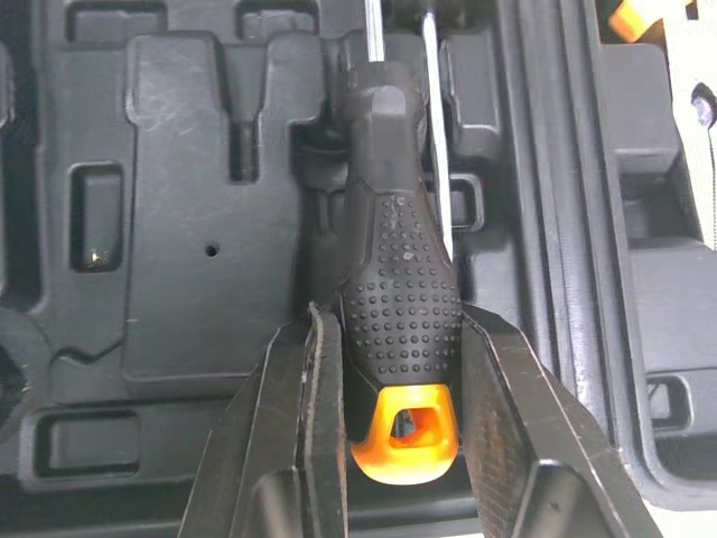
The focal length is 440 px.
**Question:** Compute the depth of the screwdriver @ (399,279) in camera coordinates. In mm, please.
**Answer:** 78 millimeters

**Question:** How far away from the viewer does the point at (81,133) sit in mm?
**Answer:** 124 millimeters

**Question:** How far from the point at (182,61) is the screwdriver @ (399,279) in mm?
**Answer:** 89 millimeters

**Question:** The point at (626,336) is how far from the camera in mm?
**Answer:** 106 millimeters

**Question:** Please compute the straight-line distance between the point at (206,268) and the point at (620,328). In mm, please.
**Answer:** 104 millimeters

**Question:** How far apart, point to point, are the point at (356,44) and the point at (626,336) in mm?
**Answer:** 103 millimeters

